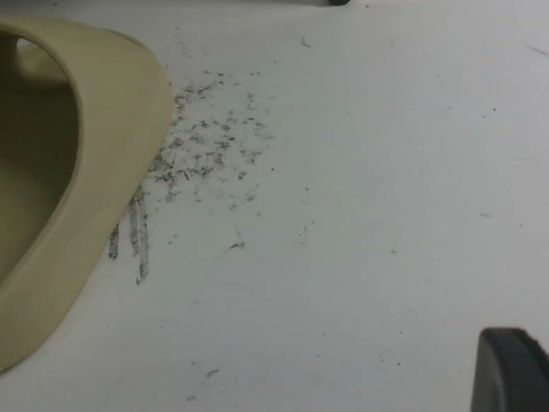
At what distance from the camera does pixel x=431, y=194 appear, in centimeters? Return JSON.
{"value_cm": 32.4}
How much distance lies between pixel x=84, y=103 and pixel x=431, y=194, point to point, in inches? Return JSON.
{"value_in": 6.8}
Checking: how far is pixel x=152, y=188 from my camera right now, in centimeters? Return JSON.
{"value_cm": 35.1}
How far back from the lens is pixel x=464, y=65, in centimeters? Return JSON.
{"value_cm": 40.7}
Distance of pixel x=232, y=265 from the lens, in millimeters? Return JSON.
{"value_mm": 303}
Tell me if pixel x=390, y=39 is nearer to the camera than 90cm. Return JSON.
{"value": true}
